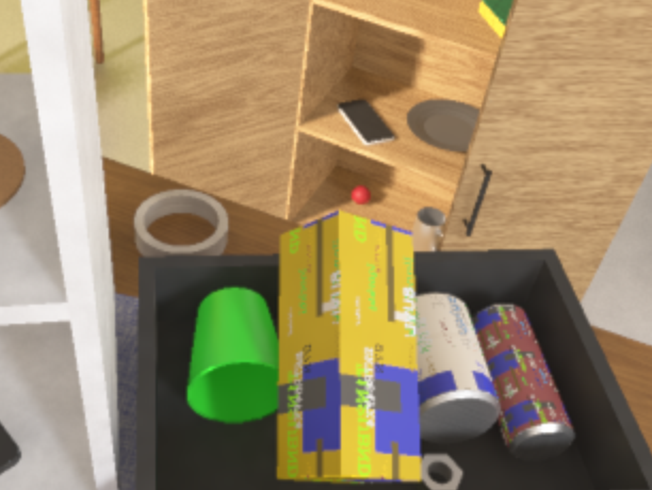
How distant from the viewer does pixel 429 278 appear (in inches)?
30.32

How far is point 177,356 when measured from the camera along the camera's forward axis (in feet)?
2.402

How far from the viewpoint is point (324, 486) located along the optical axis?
658mm

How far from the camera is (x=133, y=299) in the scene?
2.552 ft

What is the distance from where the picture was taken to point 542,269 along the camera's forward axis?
2.560ft

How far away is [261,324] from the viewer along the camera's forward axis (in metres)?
0.676

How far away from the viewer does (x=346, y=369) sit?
0.568m

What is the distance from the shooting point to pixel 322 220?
614 mm
